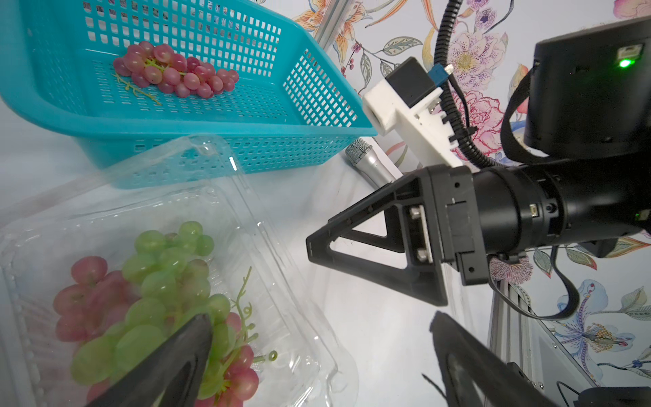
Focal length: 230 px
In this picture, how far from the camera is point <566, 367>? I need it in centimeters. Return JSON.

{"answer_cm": 45.4}

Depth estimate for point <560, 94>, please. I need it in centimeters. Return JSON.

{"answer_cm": 12.5}

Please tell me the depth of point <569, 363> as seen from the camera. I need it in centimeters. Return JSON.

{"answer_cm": 46.9}

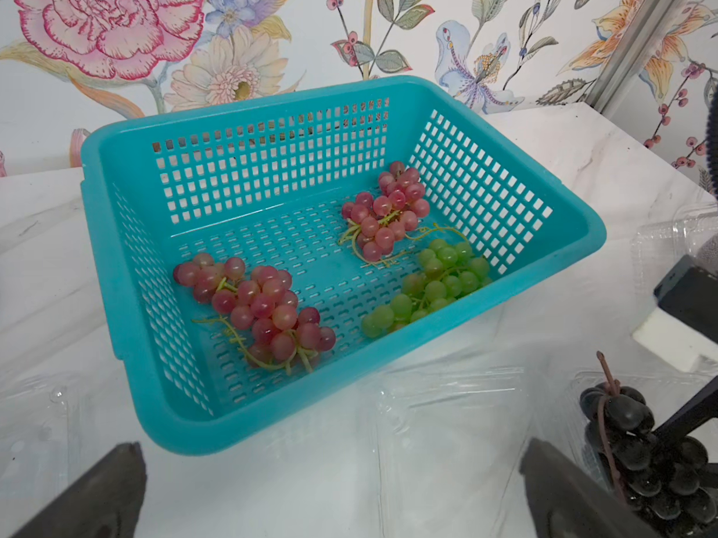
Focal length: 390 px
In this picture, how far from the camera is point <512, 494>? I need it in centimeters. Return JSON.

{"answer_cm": 28.8}

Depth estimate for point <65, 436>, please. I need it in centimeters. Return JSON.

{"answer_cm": 25.6}

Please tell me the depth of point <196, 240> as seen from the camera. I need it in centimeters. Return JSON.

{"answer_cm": 36.8}

